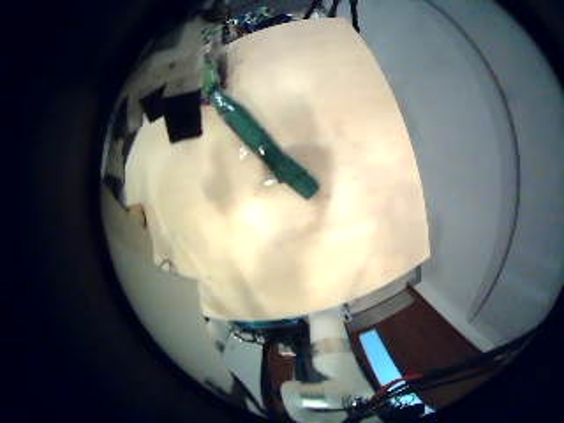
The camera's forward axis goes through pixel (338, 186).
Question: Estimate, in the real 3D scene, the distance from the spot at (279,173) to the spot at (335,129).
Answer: 13.4 cm

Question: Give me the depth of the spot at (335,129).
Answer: 24.3 cm

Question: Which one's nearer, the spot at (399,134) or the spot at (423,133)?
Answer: The spot at (399,134)

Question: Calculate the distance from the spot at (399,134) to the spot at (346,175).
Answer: 15.5 cm

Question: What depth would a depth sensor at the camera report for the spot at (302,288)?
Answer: 24.7 cm

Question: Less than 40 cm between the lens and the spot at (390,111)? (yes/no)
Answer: Yes

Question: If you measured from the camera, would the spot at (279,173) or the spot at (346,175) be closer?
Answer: The spot at (279,173)

